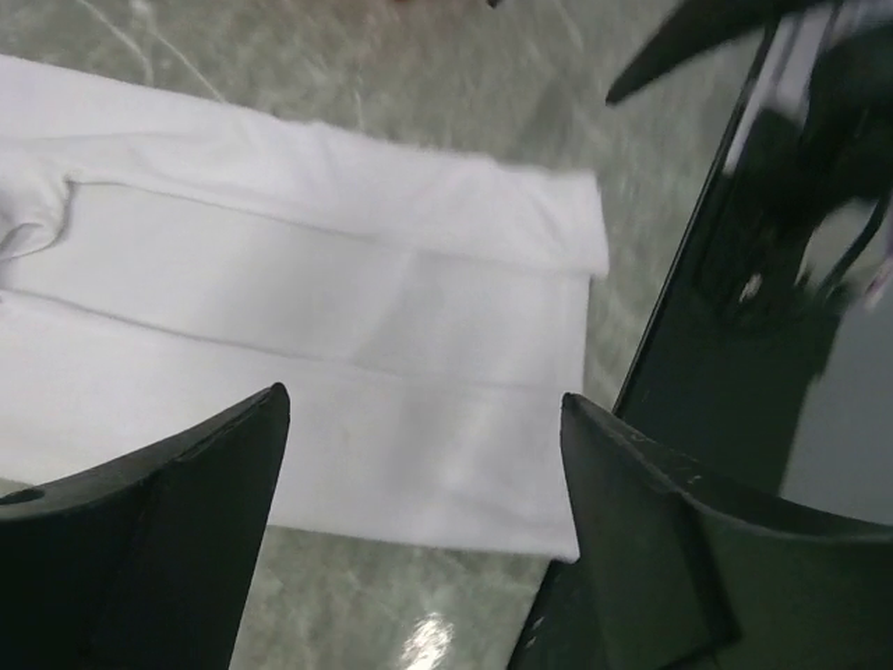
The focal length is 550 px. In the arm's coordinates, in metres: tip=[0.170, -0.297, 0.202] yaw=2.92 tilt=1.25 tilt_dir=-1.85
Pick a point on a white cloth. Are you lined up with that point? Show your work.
White cloth: pixel (203, 251)
Spot straight below the gripper: (381, 479)
Gap right in the picture ≈ -0.122 m
Gap up in the picture ≈ 0.135 m
Picture right, in the arm's axes = (cos(yaw), sin(yaw)) = (cos(2.92), sin(2.92)) = (-0.976, 0.220)
Picture up, in the arm's axes = (-sin(yaw), cos(yaw)) = (-0.220, -0.976)
Move = gap right · picture right + gap up · picture up = -0.122 · (-0.976, 0.220) + 0.135 · (-0.220, -0.976) = (0.089, -0.159) m
Target = tip + move = (0.170, -0.297) + (0.089, -0.159) = (0.259, -0.456) m
Distance to move = √(0.089² + (-0.159)²) = 0.182 m
Lined up (within 0.02 m)? 0.182 ≥ 0.02, so no
